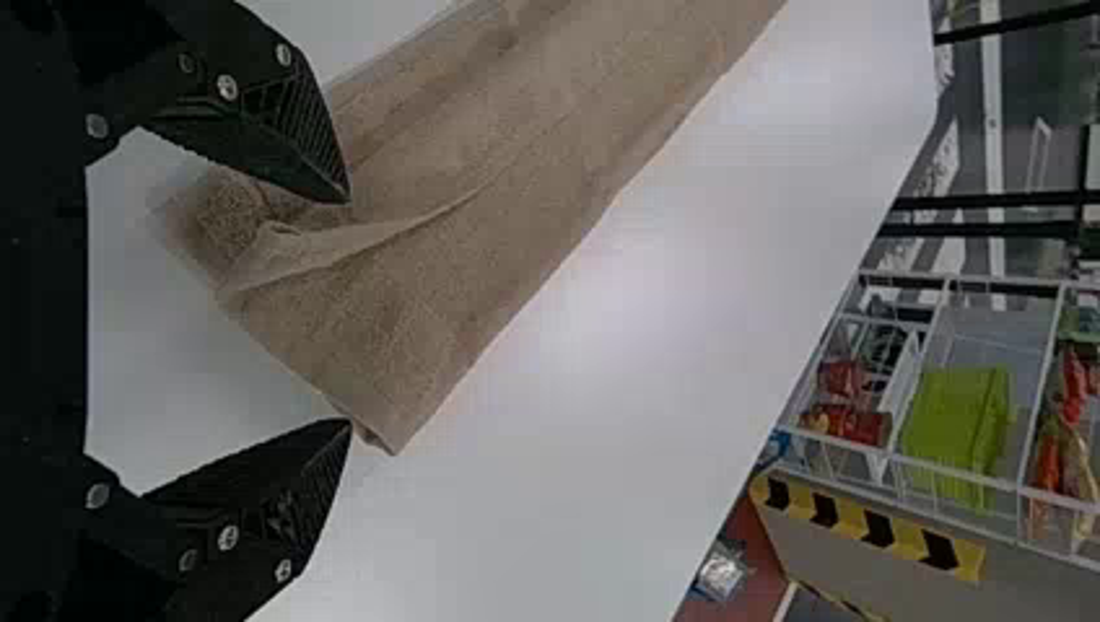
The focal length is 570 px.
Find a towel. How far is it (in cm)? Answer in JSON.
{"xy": [439, 260], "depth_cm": 29.5}
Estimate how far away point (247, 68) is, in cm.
14.4
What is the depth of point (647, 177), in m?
0.431
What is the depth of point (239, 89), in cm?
14.1
